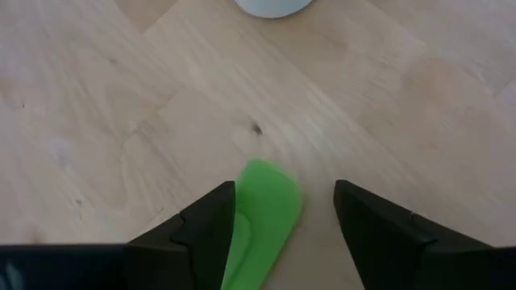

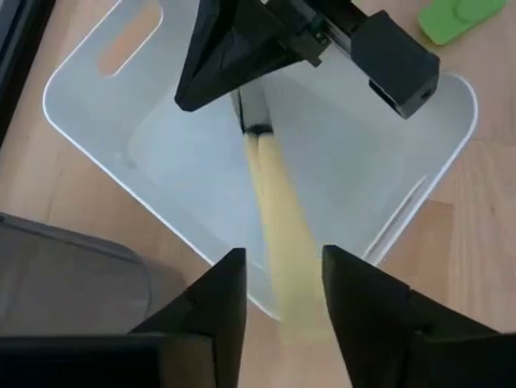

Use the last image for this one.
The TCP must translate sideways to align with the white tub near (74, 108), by 11.6 cm left.
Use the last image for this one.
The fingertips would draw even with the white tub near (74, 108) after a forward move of 11.7 cm.
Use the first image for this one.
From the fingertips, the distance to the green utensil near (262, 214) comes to 1.4 cm.
